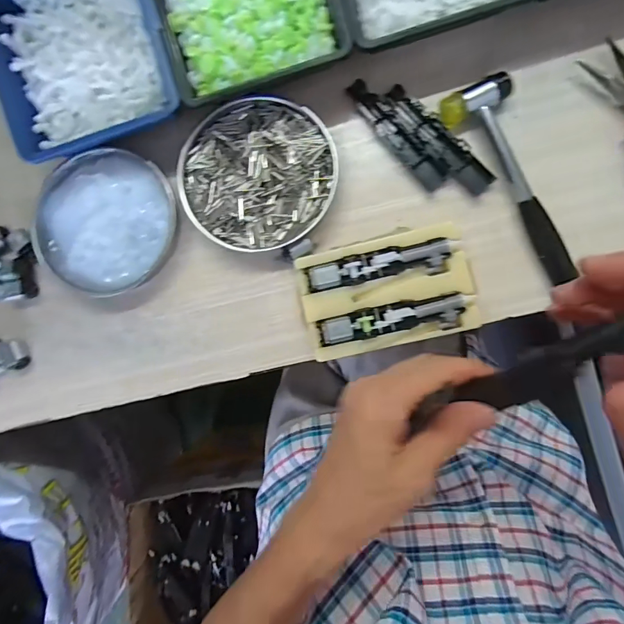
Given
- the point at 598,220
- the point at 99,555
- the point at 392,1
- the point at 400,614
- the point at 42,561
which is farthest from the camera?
the point at 99,555

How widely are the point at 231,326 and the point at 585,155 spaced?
1.120ft

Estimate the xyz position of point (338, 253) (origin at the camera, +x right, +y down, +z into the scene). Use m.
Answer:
(0.023, -0.051, 0.339)

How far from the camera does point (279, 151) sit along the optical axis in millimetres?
342

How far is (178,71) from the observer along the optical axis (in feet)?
1.04

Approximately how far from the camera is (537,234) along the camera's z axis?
1.096ft

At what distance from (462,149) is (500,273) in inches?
4.39

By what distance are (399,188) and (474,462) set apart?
0.839 ft

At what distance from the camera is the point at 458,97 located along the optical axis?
0.33 meters

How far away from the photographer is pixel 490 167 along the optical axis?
0.34 meters

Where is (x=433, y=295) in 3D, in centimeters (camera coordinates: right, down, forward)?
(10.0, -1.5, 33.2)

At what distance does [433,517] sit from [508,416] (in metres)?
0.12

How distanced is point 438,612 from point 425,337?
0.20 metres

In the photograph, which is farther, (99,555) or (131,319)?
(99,555)

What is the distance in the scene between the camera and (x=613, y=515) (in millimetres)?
415

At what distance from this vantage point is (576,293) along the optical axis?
0.22m

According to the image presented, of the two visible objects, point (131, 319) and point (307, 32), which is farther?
point (131, 319)

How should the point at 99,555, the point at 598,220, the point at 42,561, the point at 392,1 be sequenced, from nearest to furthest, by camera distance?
1. the point at 392,1
2. the point at 598,220
3. the point at 42,561
4. the point at 99,555

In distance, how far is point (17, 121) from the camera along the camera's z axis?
331 mm

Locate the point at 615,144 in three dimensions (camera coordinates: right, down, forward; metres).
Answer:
(0.256, -0.142, 0.331)

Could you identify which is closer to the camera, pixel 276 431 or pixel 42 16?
pixel 42 16

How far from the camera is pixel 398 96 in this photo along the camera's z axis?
13.56 inches

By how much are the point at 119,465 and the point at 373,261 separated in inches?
22.61
